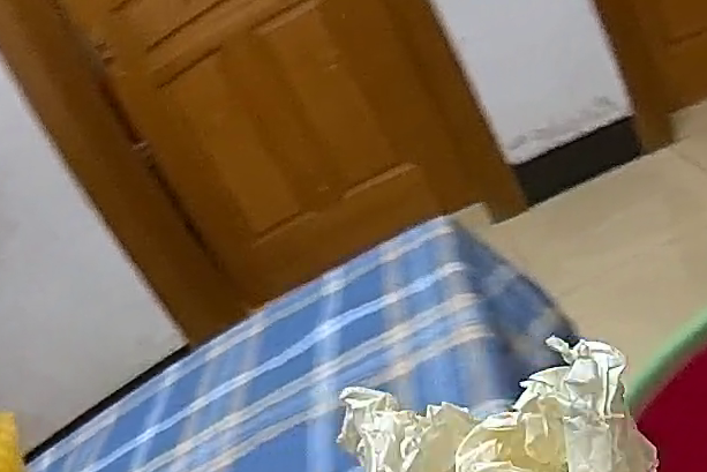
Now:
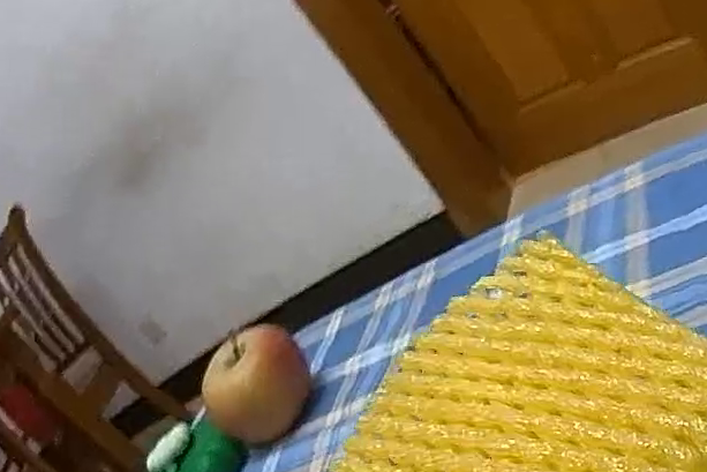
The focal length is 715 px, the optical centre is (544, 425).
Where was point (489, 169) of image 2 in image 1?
[228, 301]
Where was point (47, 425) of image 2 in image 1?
out of view
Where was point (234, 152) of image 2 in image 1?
out of view
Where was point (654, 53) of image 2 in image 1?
[379, 180]
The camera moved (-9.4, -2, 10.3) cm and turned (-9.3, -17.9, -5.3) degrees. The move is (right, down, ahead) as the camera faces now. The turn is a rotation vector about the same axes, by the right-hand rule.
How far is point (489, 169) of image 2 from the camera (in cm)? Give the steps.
Match in image 1: (228, 301)
Lens distortion: too large to triangulate
Depth ≈ 194.5 cm
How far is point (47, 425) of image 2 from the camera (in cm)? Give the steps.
Match in image 1: out of view, so can't triangulate
Depth ≈ 143.5 cm
